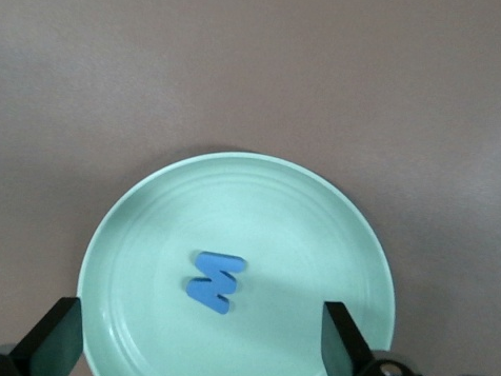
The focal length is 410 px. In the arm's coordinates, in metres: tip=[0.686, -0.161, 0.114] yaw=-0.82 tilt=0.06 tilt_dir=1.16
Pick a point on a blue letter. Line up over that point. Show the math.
Blue letter: pixel (215, 280)
Where the gripper would land: (217, 255)
Offset right in the image ≈ -0.002 m
Offset up in the image ≈ -0.018 m
Image right, in the arm's axes = (cos(yaw), sin(yaw)) = (cos(-0.82), sin(-0.82)) = (0.682, -0.731)
Image up, in the arm's axes = (-sin(yaw), cos(yaw)) = (0.731, 0.682)
Move = offset right · image right + offset up · image up = -0.002 · (0.682, -0.731) + (-0.018) · (0.731, 0.682) = (-0.015, -0.011) m
Goal = tip + move = (0.686, -0.161) + (-0.015, -0.011) = (0.671, -0.172) m
Length of the move = √((-0.015)² + (-0.011)²) = 0.019 m
Lined up already (within 0.02 m)? 0.019 < 0.02, so yes
